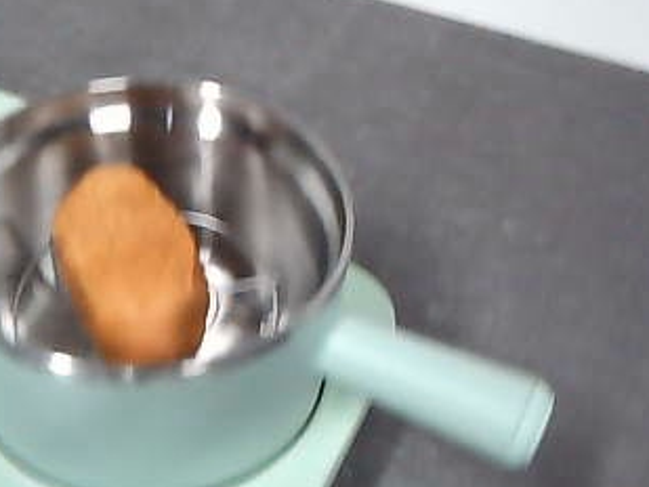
camera range to the small steamer at pixel (143, 370): 30.0 cm
deeper of the spot at (561, 124) and the orange-brown potato at pixel (131, 263): the spot at (561, 124)
far object the spot at (265, 114) vs the spot at (446, 200): the spot at (446, 200)
